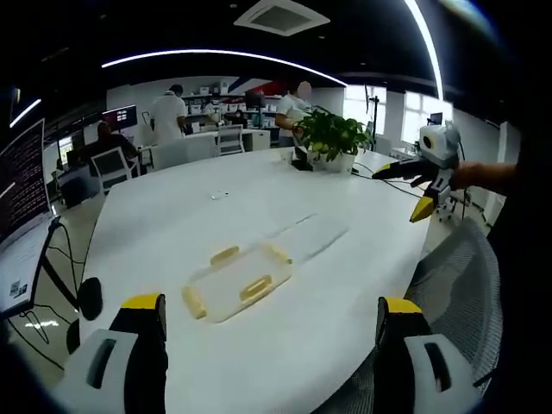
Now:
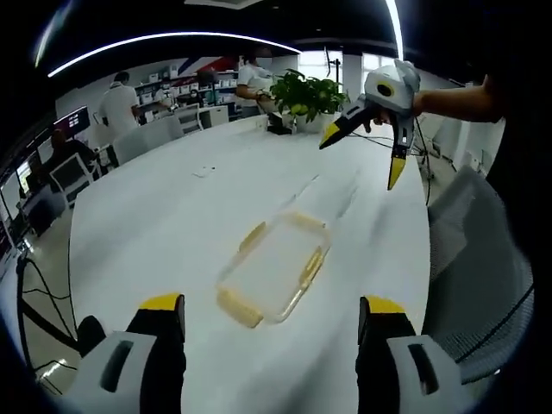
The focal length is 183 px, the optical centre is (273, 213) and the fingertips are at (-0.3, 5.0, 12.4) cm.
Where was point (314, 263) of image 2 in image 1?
[258, 287]
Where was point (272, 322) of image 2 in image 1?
[212, 321]
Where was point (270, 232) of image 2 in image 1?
[243, 256]
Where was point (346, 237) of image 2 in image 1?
[307, 276]
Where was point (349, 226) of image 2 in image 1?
[315, 267]
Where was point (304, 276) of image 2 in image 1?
[246, 295]
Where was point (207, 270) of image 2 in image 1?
[185, 271]
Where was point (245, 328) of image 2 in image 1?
[191, 317]
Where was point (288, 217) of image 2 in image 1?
[264, 248]
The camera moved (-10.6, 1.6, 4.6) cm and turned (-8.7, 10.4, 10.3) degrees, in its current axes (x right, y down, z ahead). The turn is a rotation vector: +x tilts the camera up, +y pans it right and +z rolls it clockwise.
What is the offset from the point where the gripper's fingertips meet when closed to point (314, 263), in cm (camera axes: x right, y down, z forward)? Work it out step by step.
Same point in image 1: (258, 287)
Lens distortion: small
Without the rotation = (258, 287) rotated by (8.7, -10.4, -10.3) degrees = (236, 262)
Parallax in x = 236 − 314 = -78 px
Pixels from centre = 236 − 273 = -37 px
Depth = (focal length × move right − pixels from centre × move ahead) ÷ parallax = (183 × (-10.6) − (-37) × 4.6) ÷ (-78) = (-1939.8 − (-170.2)) ÷ (-78) = -1769.6 ÷ (-78) = 22.7 cm
Right of the camera ≈ 5.3 cm
Down from the camera ≈ 6.5 cm
Offset = (right, down, depth) − fingertips = (5.3, 6.5, 22.7) − (-0.3, 5.0, 12.4) = (5.6, 1.5, 10.3) cm
Would closing now pinch that exact spot? no
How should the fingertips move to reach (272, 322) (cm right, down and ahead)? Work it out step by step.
Same point in image 1: (212, 321)
Lens distortion: too large to triangulate
Depth by eye ≈ 18.7 cm
Right of the camera ≈ -0.1 cm
Down from the camera ≈ 12.7 cm
Offset = (right, down, depth) − fingertips = (-0.1, 12.7, 18.7) − (-0.3, 5.0, 12.4) = (0.2, 7.7, 6.3) cm
Would closing now pinch that exact spot? no
